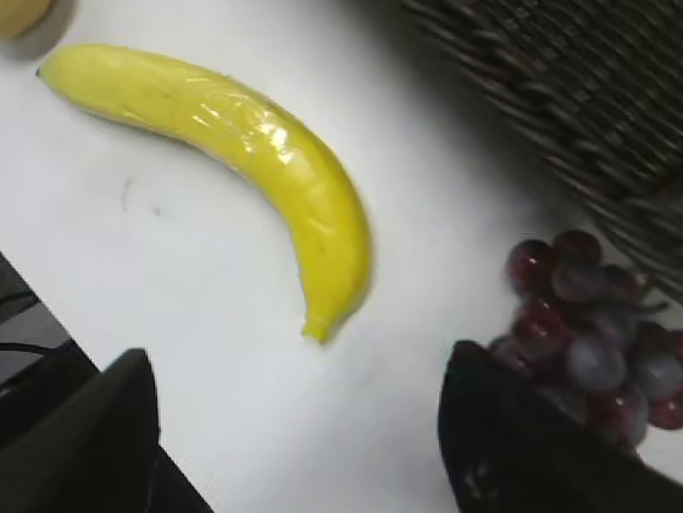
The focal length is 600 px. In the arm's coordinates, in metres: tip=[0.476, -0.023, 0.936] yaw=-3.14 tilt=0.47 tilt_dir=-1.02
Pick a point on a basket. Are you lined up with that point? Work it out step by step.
Basket: at (597, 98)
Spot straight below the gripper: (379, 319)
Offset right in the image ~ 0.086 m
Offset up in the image ~ 0.090 m
Image right, in the arm's axes = (cos(yaw), sin(yaw)) = (cos(-3.14), sin(-3.14)) = (-1.000, -0.002)
Image up, in the arm's axes = (-sin(yaw), cos(yaw)) = (0.002, -1.000)
Move = offset right * image right + offset up * image up = 0.086 * (-1.000, -0.002) + 0.090 * (0.002, -1.000) = (-0.086, -0.090) m
New position = tip + move = (0.476, -0.023) + (-0.086, -0.090) = (0.390, -0.113) m
Distance to move = sqrt((-0.086)**2 + (-0.090)**2) = 0.124 m
Lined up (within 0.02 m)? 0.124 >= 0.02, so no
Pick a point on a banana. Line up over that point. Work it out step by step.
Banana: at (255, 133)
Spot straight below the gripper: (379, 319)
Offset right in the image ~ -0.046 m
Offset up in the image ~ 0.077 m
Image right, in the arm's axes = (cos(yaw), sin(yaw)) = (cos(-3.14), sin(-3.14)) = (-1.000, -0.002)
Image up, in the arm's axes = (-sin(yaw), cos(yaw)) = (0.002, -1.000)
Move = offset right * image right + offset up * image up = -0.046 * (-1.000, -0.002) + 0.077 * (0.002, -1.000) = (0.046, -0.077) m
New position = tip + move = (0.476, -0.023) + (0.046, -0.077) = (0.522, -0.100) m
Distance to move = sqrt(0.046**2 + (-0.077)**2) = 0.090 m
Lined up before the move (within 0.02 m)? 0.090 >= 0.02, so no
